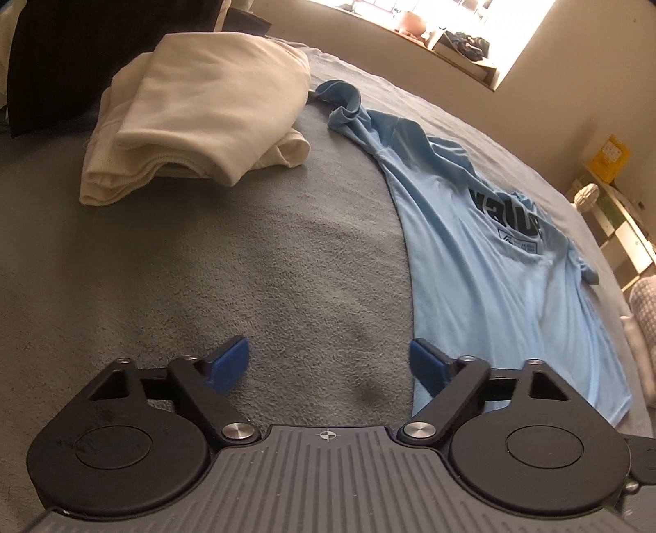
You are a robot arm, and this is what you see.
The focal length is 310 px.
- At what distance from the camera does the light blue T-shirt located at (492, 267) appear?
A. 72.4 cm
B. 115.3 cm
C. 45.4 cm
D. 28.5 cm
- D
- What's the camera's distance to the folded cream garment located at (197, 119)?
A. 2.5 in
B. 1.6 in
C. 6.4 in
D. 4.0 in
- C
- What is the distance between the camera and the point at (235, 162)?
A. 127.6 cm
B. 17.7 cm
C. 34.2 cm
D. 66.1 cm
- B
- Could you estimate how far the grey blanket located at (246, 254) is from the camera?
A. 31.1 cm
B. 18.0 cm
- B
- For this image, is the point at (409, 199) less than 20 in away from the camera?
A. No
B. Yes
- B
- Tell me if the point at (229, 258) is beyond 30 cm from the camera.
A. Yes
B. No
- B
